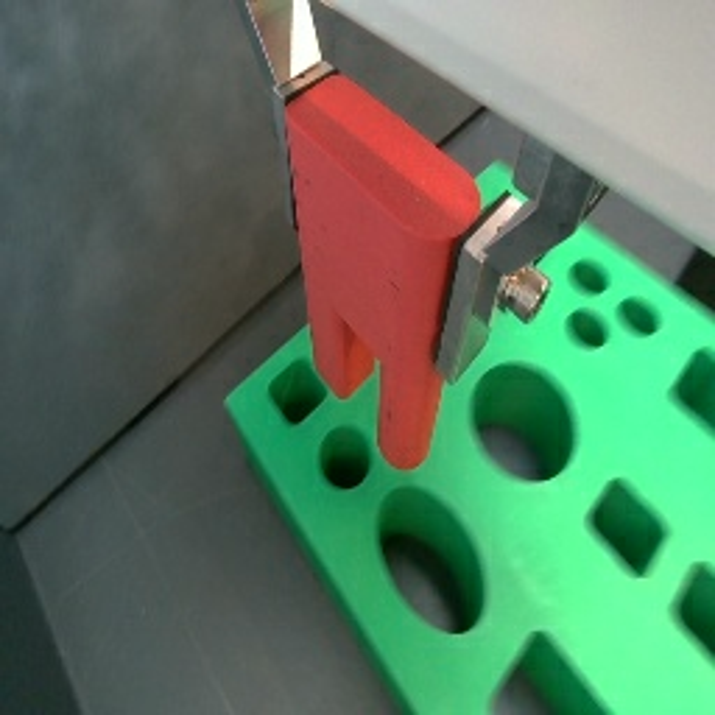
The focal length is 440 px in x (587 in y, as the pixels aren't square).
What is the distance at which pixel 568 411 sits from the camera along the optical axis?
8.89 inches

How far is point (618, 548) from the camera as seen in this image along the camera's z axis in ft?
0.734

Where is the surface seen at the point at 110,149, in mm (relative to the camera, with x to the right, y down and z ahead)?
(-149, -99, 271)

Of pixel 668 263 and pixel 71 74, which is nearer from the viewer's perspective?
pixel 71 74

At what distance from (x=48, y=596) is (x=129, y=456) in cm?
6.9

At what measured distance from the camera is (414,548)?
0.799 feet

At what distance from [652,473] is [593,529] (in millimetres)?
41

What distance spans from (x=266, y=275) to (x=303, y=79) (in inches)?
7.60

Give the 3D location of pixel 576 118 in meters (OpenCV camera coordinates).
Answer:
(0.034, -0.027, 0.065)

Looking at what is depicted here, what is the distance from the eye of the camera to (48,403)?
0.851 ft

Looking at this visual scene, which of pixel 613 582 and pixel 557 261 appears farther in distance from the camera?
pixel 557 261

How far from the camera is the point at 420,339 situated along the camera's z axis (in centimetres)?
13.2

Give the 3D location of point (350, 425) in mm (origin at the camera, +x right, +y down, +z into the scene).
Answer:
(1, 25, 224)

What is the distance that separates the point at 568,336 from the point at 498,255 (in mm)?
164

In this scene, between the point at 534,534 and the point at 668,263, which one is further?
the point at 668,263

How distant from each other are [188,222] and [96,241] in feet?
0.186

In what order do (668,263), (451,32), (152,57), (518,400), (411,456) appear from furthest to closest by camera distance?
1. (668,263)
2. (152,57)
3. (518,400)
4. (411,456)
5. (451,32)

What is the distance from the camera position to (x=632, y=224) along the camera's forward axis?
35.2 centimetres

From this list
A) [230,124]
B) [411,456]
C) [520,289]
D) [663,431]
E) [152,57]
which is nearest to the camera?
[520,289]

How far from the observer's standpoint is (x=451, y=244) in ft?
0.361

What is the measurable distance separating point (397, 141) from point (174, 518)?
0.695 feet

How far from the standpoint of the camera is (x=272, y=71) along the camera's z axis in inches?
5.27

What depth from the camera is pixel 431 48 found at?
0.079 meters
